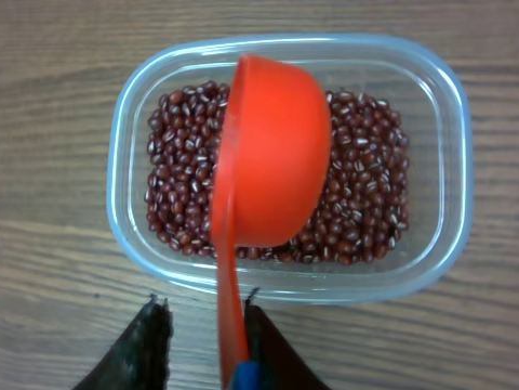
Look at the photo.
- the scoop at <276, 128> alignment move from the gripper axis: right by 2.0 cm, up by 4.5 cm
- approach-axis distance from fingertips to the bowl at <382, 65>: 9.8 cm
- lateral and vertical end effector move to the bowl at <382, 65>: right by 7.8 cm, up by 5.8 cm
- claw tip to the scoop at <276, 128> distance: 5.9 cm
